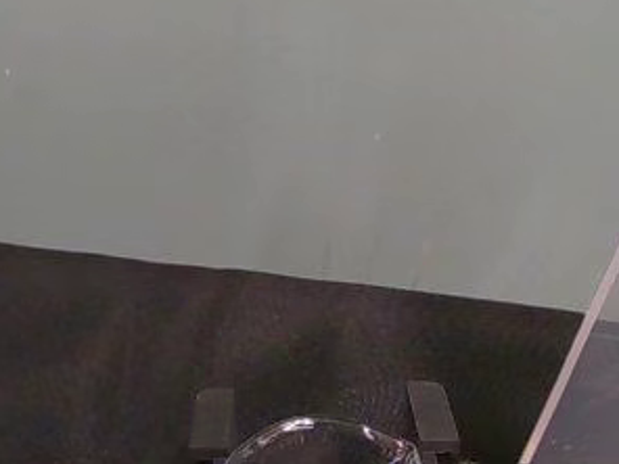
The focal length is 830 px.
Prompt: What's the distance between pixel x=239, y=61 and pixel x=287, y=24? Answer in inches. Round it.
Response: 2 inches

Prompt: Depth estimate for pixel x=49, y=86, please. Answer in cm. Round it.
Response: 64 centimetres

